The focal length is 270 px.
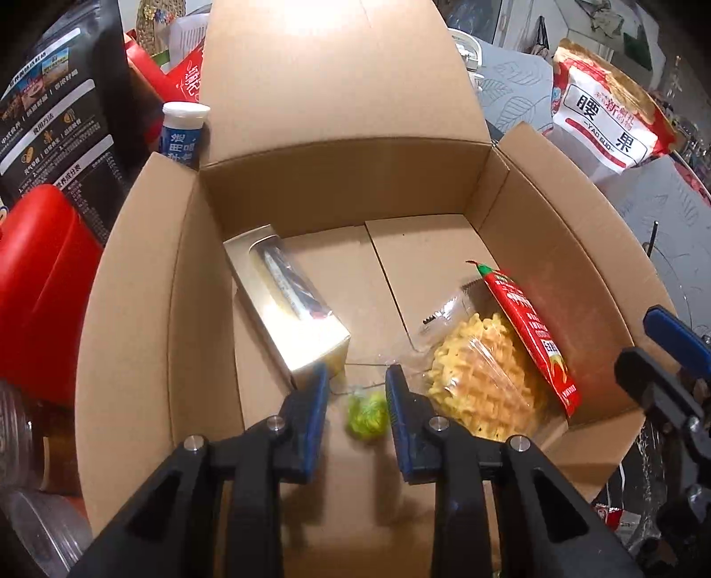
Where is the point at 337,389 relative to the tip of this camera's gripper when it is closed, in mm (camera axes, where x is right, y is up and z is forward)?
(-10, -21, 36)

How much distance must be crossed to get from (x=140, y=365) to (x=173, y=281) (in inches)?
1.75

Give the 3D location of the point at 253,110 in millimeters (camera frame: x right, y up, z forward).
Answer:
(-70, 131, 144)

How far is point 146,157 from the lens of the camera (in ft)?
0.448

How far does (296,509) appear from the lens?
0.414ft

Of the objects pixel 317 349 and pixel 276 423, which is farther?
pixel 317 349

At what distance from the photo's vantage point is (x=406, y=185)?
209mm

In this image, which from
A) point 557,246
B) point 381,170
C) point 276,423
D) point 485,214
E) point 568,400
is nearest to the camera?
point 276,423

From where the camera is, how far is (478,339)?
159 millimetres

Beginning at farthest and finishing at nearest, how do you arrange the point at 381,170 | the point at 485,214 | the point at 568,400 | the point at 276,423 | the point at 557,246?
the point at 485,214
the point at 381,170
the point at 557,246
the point at 568,400
the point at 276,423

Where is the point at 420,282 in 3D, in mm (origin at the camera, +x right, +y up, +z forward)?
(51, 14, 210)

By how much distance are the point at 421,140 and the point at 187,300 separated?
0.613 ft

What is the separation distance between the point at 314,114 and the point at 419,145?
0.264 feet

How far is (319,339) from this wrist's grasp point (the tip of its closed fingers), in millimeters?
23

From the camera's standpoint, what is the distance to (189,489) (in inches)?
1.80

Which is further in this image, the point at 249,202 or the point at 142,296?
the point at 249,202

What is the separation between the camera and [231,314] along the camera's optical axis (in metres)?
0.182

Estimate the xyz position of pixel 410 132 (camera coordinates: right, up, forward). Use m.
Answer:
(0.041, 0.124, 0.171)

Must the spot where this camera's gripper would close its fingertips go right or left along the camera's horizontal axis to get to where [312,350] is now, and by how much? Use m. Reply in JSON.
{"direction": "left", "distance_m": 0.020}

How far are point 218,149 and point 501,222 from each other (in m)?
0.230

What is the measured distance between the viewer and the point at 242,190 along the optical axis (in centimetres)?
16.9

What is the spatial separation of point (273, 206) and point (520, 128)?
210mm

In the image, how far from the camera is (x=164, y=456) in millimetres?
64

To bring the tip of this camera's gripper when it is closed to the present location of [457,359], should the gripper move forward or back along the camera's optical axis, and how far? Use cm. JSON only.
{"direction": "forward", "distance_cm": 2.3}

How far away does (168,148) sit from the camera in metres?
0.121

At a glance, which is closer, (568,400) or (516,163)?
(568,400)

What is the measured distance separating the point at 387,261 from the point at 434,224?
6.9 centimetres
